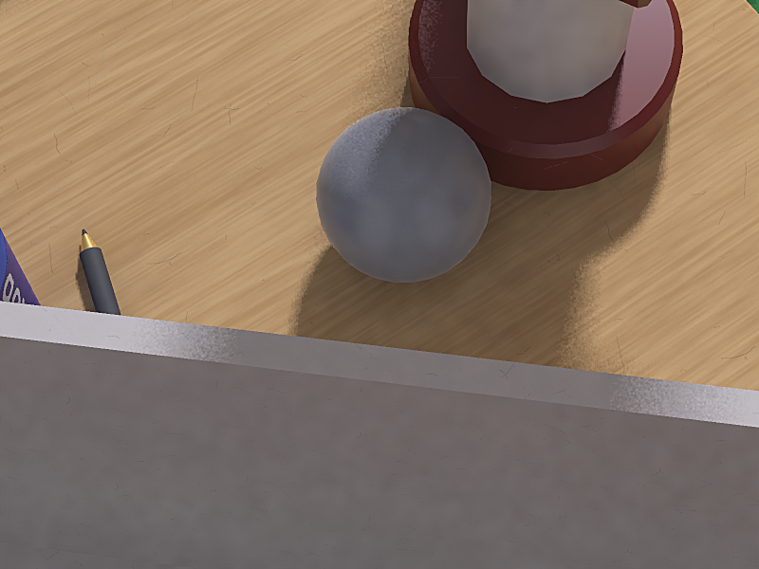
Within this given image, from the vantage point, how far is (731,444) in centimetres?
42.9

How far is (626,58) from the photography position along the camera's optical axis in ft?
2.208

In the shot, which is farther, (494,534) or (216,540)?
(216,540)

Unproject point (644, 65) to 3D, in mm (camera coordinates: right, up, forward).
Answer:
(104, 86, 671)

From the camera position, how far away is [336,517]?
1.770 ft

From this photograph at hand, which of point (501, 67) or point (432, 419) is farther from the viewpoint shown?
point (501, 67)

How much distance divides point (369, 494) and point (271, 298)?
17.6 cm

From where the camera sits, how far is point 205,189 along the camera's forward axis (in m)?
0.694

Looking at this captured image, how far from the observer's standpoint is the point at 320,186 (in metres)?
0.642

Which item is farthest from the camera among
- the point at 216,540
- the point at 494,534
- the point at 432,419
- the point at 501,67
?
the point at 501,67

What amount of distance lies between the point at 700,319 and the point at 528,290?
0.221ft

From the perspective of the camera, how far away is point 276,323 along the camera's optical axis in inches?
26.34

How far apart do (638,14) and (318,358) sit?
1.010ft

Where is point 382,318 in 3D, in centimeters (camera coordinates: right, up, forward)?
(0.1, -1.3, 66.9)

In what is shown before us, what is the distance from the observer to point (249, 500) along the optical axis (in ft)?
1.757

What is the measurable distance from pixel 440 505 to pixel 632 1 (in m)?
0.178

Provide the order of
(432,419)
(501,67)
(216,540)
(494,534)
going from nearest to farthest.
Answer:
1. (432,419)
2. (494,534)
3. (216,540)
4. (501,67)

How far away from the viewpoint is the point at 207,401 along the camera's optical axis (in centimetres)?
45.5

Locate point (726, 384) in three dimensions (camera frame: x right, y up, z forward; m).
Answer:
(0.132, -0.038, 0.654)

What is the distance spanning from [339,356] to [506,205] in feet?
0.895

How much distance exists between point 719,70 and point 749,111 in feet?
0.073

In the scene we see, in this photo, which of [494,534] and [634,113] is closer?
[494,534]

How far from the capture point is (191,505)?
551 millimetres
